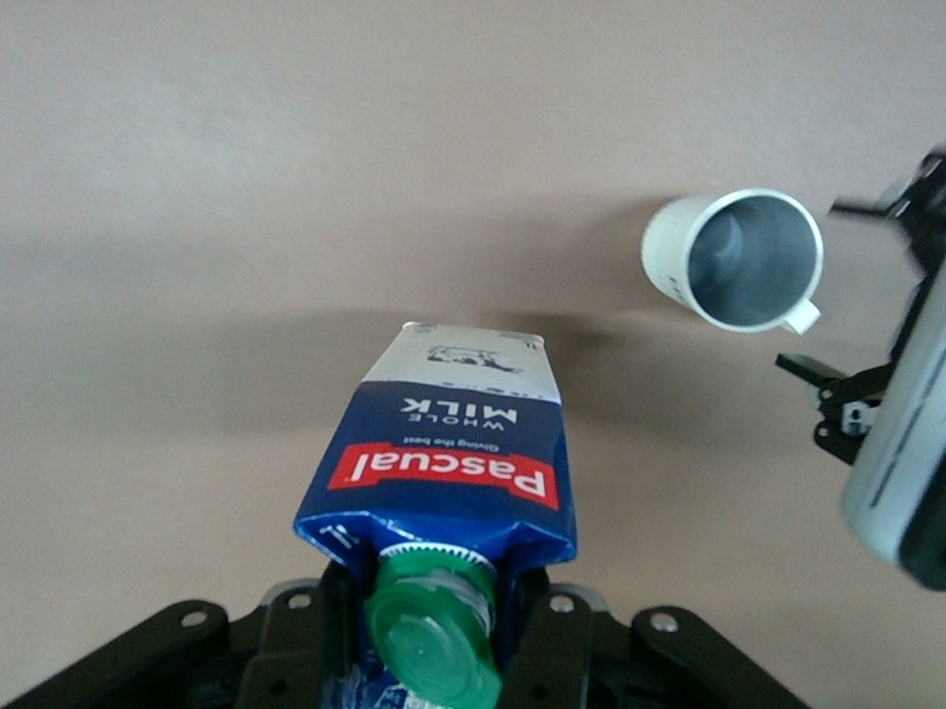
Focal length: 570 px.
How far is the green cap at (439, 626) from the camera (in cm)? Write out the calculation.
Real size ≈ 2.7 cm
Opposite edges: (368, 631), (493, 623)
Size in pixels = √((493 − 368)² + (631 − 623)²) = 125 px
Distance = focal length × real size / size in pixels = 570 × 2.7 / 125 = 12.3 cm
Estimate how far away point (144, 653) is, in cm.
9.7
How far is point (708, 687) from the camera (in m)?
0.09
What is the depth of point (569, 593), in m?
0.12
